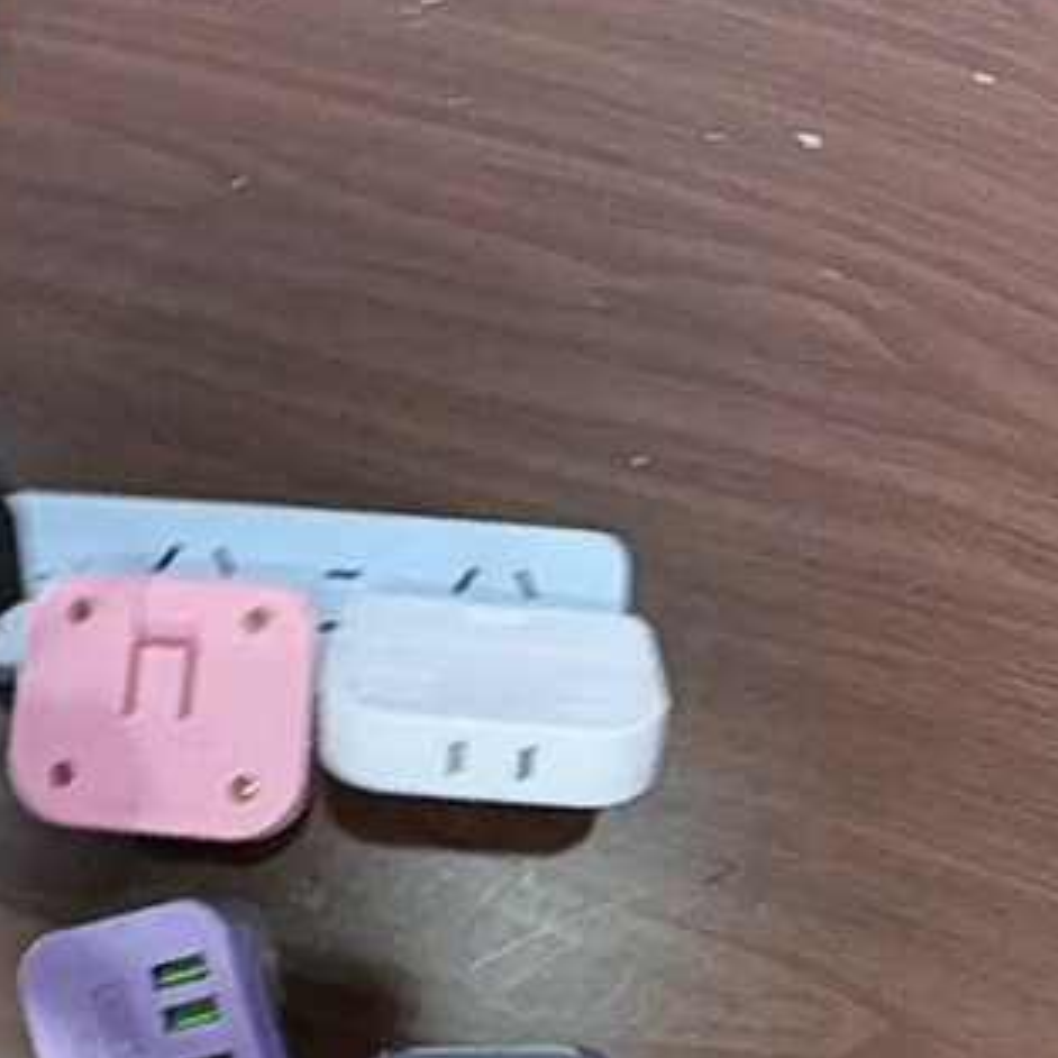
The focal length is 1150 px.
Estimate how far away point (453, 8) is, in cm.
34.7
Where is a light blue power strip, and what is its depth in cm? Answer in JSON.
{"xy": [331, 557], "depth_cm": 26.1}
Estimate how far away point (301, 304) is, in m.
0.312
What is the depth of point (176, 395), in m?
0.303
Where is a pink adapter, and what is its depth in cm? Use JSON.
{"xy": [166, 685], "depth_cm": 23.6}
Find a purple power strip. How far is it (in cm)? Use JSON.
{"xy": [153, 1012], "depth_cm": 23.0}
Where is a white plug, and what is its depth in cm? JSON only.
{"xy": [453, 702], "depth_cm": 20.6}
